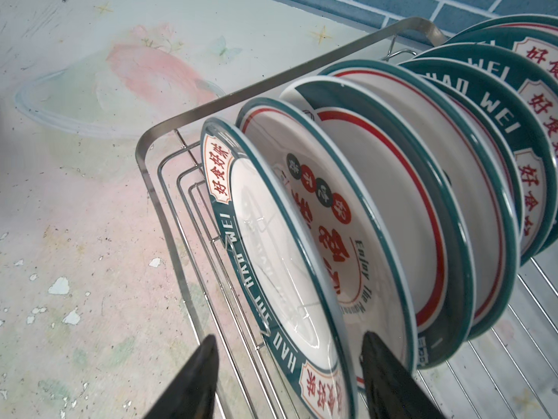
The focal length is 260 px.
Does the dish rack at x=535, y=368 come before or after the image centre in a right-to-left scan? Before.
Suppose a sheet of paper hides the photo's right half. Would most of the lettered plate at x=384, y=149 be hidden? Yes.
